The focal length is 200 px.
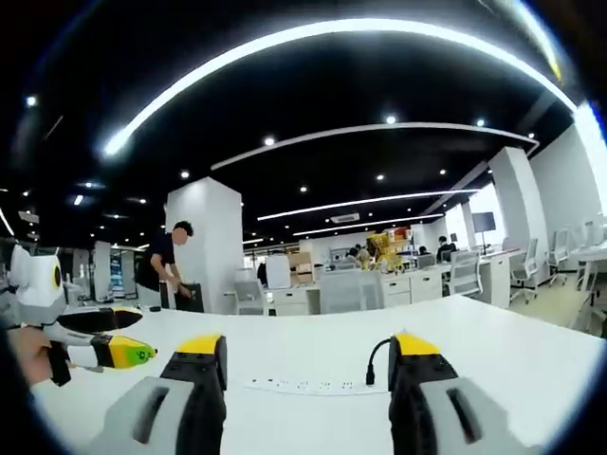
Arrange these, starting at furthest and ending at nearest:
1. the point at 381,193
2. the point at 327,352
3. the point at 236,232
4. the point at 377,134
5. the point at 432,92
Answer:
the point at 381,193, the point at 236,232, the point at 377,134, the point at 432,92, the point at 327,352

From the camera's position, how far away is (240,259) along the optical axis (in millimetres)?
3368

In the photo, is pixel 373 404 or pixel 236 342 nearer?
pixel 373 404

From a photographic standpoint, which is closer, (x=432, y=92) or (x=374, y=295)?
(x=374, y=295)

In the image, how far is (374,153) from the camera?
3.129m

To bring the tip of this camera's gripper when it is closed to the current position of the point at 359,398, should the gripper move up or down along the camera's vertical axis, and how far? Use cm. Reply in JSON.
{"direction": "down", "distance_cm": 20.3}

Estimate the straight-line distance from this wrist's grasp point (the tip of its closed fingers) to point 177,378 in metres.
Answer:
0.099

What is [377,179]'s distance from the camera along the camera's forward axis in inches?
161.90

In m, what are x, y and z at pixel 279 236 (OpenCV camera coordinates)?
(-0.688, -0.121, 5.042)

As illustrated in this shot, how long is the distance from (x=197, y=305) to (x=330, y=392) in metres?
2.576

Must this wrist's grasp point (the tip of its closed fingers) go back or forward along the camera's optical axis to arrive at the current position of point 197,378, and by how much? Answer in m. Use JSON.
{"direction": "back", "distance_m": 0.078}

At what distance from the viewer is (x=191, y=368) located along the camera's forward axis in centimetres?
5.4

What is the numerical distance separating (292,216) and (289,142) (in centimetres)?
269.4

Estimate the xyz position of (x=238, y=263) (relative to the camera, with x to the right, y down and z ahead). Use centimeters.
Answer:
(-116.2, 37.2, 328.2)

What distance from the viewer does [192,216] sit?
8.756 ft

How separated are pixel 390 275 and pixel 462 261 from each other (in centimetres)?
94.1

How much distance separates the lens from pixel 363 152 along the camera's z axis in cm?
312.7

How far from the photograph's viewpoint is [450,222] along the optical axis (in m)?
4.913

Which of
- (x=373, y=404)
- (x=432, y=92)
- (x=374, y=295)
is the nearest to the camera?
(x=373, y=404)

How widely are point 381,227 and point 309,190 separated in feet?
7.065

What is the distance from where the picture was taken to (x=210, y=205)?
8.972ft

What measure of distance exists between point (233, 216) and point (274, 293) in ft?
5.721

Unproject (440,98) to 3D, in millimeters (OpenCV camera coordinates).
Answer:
(1746, -1871, 1660)

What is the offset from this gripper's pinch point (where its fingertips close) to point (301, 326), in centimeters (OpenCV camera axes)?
(-3.3, 28.1, 61.4)

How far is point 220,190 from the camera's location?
9.877 ft

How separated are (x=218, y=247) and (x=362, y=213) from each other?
11.762 ft

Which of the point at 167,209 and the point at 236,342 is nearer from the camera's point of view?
the point at 236,342
